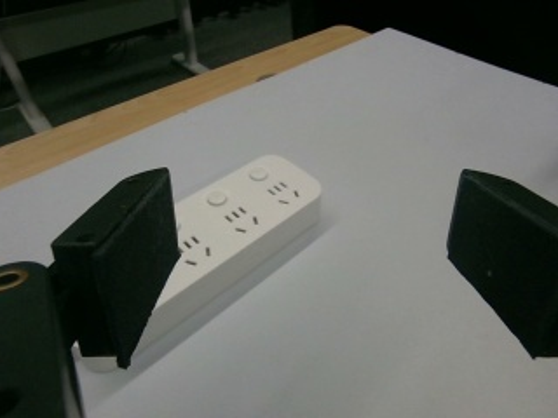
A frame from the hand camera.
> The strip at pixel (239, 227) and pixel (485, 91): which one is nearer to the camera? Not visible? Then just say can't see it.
The strip at pixel (239, 227)
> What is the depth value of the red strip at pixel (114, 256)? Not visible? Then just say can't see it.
can't see it
